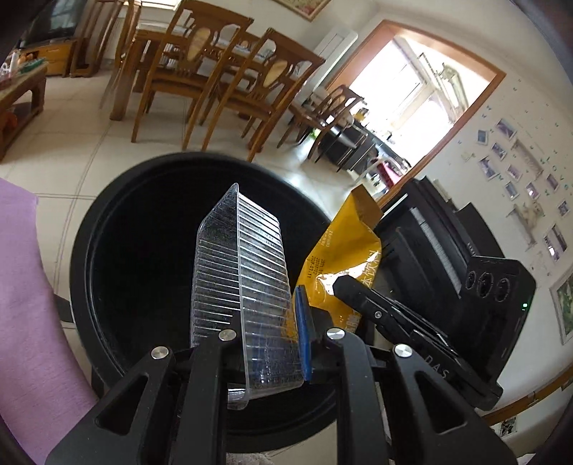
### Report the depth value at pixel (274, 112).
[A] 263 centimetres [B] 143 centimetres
B

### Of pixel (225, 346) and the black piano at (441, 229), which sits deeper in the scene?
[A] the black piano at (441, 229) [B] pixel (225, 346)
A

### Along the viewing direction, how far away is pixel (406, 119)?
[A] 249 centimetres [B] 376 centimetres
B

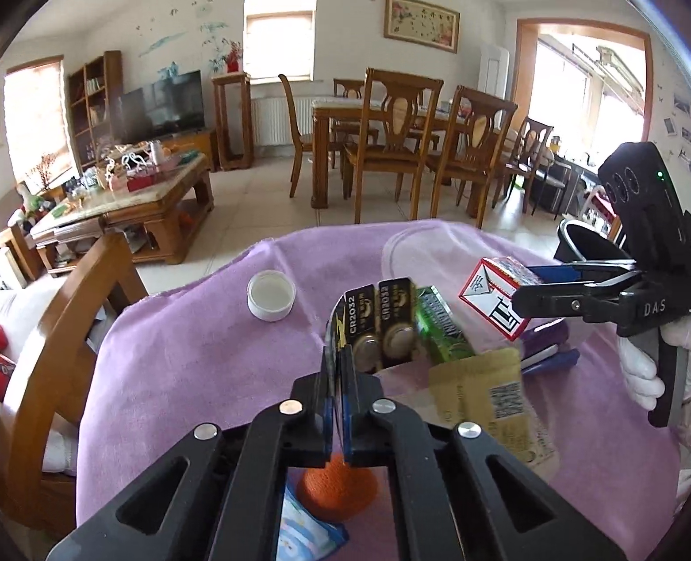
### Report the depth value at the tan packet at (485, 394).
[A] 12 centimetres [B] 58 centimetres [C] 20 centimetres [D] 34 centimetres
A

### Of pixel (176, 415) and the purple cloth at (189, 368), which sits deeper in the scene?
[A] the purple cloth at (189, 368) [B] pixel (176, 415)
A

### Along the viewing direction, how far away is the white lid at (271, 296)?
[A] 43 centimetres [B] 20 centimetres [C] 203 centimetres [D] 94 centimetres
B

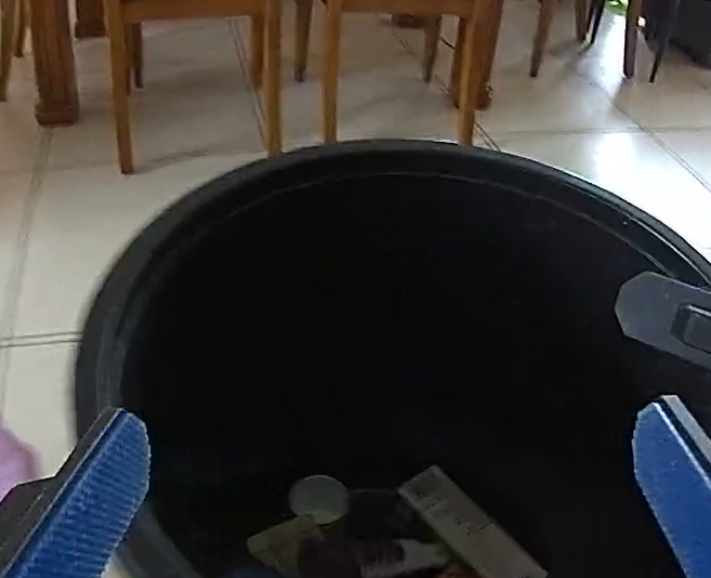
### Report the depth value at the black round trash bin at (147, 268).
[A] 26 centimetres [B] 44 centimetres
A

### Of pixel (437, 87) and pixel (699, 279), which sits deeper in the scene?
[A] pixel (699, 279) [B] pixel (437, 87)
B

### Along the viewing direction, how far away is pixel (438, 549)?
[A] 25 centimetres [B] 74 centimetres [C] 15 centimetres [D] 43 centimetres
D

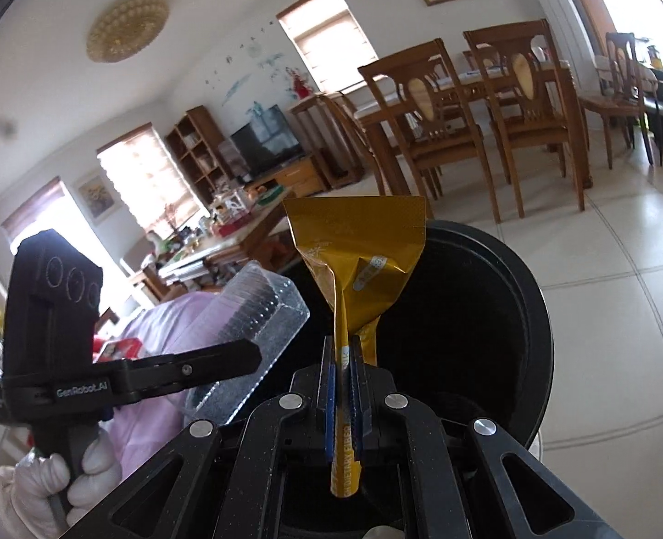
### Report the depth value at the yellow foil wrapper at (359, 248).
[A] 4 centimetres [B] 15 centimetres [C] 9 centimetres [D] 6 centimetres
B

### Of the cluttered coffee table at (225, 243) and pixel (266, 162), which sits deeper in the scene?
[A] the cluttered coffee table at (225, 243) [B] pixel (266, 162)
B

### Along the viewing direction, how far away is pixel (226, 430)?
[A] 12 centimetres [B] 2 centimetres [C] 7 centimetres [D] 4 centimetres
C

